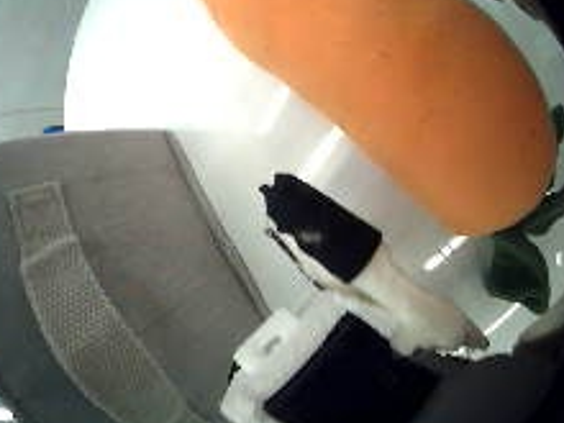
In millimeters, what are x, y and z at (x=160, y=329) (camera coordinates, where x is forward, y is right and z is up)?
(69, -53, -56)

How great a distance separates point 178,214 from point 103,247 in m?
0.05

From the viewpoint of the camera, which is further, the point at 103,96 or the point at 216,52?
the point at 103,96

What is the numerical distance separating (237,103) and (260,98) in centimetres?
1.5

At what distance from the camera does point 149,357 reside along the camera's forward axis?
2.27 inches

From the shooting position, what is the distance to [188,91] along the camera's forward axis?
109 mm

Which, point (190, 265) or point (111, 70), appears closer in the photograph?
point (190, 265)

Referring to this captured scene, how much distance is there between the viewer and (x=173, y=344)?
0.230 feet

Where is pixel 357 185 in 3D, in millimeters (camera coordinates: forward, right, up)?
(90, 36, 12)

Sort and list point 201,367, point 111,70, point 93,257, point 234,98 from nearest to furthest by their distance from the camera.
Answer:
point 93,257, point 201,367, point 234,98, point 111,70

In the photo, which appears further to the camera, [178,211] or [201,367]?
[178,211]

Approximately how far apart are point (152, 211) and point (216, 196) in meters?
0.05

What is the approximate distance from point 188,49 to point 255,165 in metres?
0.10

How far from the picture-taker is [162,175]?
10.3cm

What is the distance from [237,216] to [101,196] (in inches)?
3.19

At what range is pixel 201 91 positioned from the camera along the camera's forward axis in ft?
0.35

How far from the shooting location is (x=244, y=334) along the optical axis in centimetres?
10.8

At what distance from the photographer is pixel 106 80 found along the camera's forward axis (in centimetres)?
14.9

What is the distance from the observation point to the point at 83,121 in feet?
0.69

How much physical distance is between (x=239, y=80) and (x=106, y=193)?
0.10 meters

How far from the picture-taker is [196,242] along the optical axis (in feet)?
0.35

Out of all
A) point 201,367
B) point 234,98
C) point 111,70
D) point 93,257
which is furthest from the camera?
point 111,70

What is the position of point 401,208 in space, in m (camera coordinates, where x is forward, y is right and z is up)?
(0.085, 0.056, 0.001)
